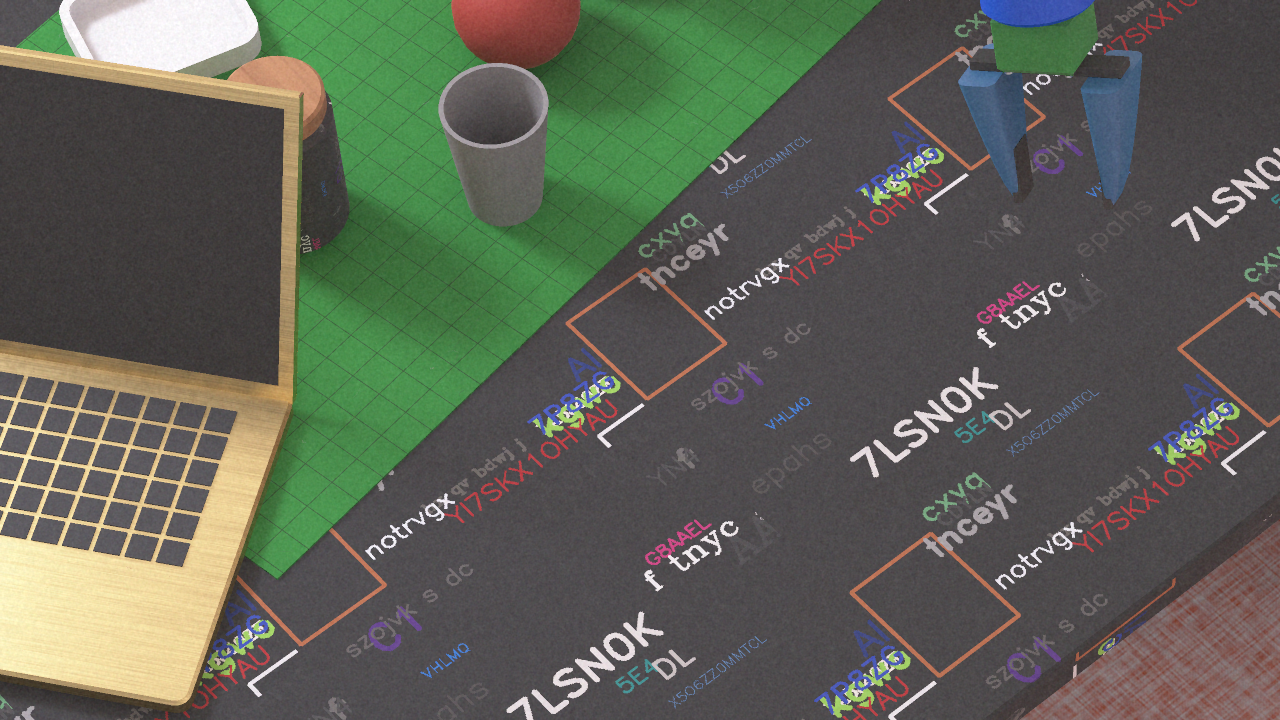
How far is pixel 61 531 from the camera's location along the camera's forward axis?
2.574 meters

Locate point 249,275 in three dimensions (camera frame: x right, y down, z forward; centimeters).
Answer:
(-22.7, -4.9, 258.8)

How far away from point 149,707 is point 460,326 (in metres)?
0.313

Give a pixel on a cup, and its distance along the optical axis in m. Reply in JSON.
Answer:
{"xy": [497, 140], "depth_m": 2.709}

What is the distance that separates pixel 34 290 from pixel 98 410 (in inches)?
3.18

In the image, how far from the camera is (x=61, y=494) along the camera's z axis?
8.495 feet

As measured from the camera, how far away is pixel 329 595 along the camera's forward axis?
8.382 ft

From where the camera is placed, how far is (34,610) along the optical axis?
2.544m

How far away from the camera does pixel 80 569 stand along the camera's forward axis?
8.395ft

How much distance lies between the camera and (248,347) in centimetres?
261.0

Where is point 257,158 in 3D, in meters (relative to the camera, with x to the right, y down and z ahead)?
(-0.219, -0.116, 2.551)

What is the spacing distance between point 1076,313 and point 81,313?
0.590m

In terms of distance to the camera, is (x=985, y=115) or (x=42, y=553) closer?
(x=985, y=115)

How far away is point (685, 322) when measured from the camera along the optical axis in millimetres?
2655

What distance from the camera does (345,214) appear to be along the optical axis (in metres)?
2.700

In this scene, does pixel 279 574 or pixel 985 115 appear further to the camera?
pixel 279 574

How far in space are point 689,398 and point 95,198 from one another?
0.367 m

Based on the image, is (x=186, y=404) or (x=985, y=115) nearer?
(x=985, y=115)
